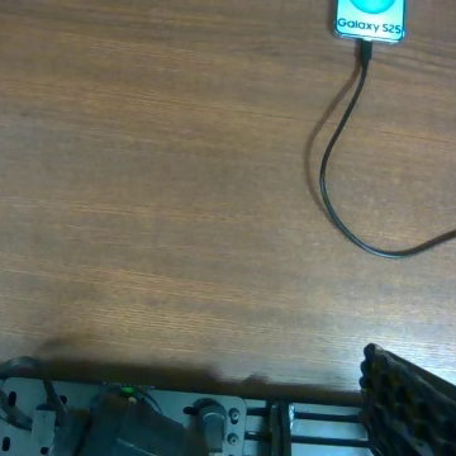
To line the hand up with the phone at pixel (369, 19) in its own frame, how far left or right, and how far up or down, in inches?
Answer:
7.6 in right, then 3.2 in up
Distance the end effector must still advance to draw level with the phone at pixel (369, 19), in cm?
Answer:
38.1 cm
